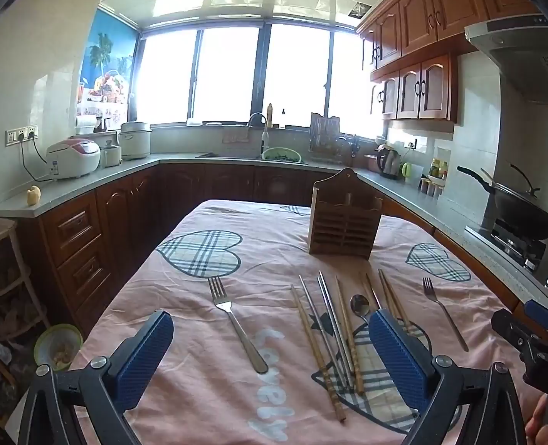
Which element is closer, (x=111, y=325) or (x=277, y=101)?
(x=111, y=325)

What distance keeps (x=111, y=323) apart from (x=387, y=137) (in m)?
2.606

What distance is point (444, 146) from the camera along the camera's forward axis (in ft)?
4.212

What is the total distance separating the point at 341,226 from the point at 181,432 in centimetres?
45.1

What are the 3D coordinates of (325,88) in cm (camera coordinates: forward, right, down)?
(205.0, 51.1, -134.7)

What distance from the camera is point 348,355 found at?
252 millimetres

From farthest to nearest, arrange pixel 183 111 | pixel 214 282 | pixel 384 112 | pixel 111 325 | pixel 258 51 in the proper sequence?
pixel 183 111, pixel 258 51, pixel 384 112, pixel 214 282, pixel 111 325

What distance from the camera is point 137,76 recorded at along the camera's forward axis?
1880mm

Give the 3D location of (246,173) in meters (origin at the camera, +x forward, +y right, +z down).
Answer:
(1.606, -0.185, -0.336)

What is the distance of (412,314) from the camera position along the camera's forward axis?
1.070 ft

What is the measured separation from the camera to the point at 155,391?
176 mm

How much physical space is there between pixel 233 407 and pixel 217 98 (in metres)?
2.449

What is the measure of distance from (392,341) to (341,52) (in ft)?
8.688

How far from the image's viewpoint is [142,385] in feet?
0.206

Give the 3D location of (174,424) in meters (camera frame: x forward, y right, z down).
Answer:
(0.145, -0.094, 0.185)

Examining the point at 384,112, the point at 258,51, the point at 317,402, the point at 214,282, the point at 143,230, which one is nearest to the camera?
the point at 317,402

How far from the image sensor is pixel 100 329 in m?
0.234

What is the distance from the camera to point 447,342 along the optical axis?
0.261 m

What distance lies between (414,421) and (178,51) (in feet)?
9.480

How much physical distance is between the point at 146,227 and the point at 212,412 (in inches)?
60.66

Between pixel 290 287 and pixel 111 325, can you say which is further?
pixel 290 287

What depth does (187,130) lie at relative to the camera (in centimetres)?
203.0

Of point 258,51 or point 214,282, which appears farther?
point 258,51
